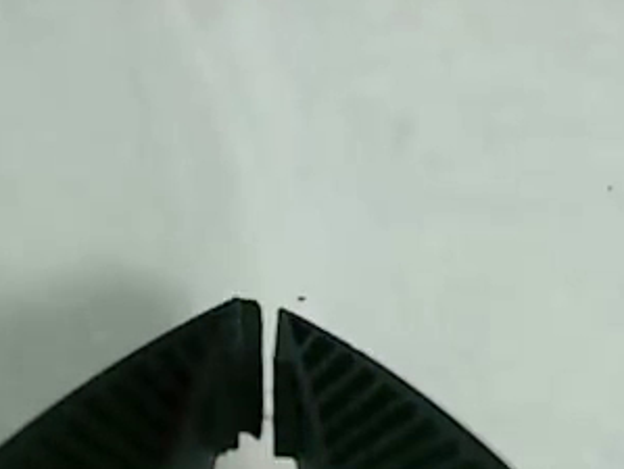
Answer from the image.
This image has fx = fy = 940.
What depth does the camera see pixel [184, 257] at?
14.3cm
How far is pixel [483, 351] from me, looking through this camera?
15.1cm
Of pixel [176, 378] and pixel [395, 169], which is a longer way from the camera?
pixel [395, 169]
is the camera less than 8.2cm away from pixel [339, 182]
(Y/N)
N
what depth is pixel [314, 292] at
14.7cm
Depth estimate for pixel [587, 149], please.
15.8cm
